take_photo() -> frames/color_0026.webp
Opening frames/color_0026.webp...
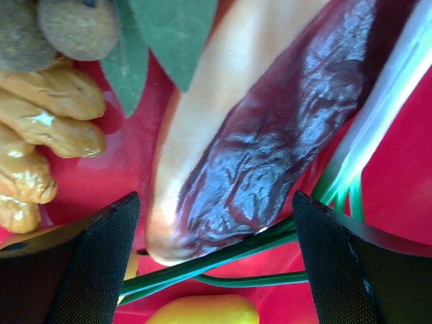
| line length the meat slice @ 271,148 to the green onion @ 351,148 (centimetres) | 3.8 |
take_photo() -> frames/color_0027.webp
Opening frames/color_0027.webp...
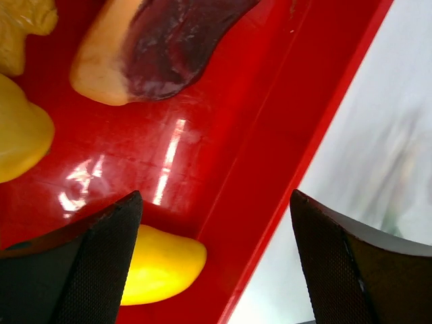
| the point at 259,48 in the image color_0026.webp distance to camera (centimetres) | 10.1 |
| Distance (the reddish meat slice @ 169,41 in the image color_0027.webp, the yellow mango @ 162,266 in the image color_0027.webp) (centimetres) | 17.5 |
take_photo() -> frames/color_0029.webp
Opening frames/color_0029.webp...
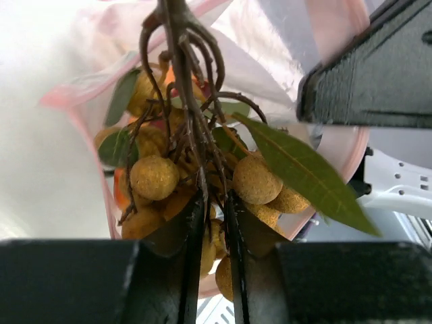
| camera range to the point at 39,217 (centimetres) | 24.3 |
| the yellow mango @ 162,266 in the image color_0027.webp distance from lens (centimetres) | 21.7 |
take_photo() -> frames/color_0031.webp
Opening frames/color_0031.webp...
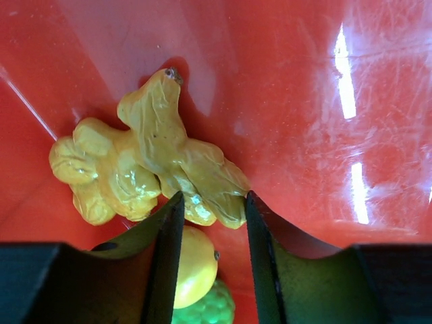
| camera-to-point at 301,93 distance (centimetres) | 11.1 |
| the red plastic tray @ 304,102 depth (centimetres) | 11.3 |
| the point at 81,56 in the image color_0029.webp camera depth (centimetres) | 29.8 |
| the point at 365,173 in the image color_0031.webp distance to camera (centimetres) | 13.2 |
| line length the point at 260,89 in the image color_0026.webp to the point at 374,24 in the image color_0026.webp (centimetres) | 4.8 |
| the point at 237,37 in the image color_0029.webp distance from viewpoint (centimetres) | 43.7 |
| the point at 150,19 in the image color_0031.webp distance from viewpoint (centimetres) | 10.4 |
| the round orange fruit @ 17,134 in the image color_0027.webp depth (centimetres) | 13.9 |
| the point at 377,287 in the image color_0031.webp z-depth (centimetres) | 3.3 |
